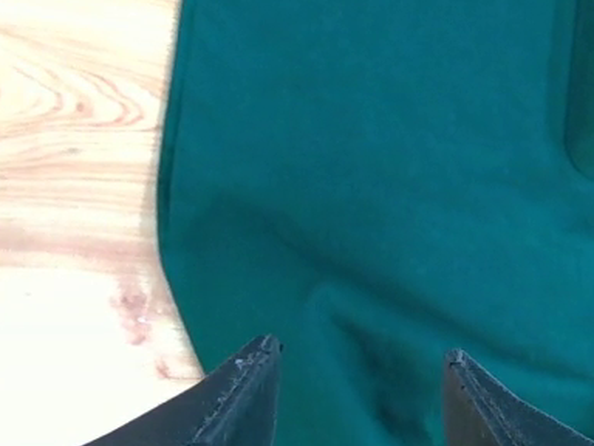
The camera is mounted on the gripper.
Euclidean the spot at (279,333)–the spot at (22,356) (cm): 11.8
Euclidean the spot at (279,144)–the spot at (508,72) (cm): 14.4
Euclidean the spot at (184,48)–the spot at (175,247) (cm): 9.7
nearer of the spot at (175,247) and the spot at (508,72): spot at (175,247)
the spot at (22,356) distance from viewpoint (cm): 28.2
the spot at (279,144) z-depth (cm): 31.6
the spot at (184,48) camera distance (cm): 31.2
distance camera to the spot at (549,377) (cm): 33.7
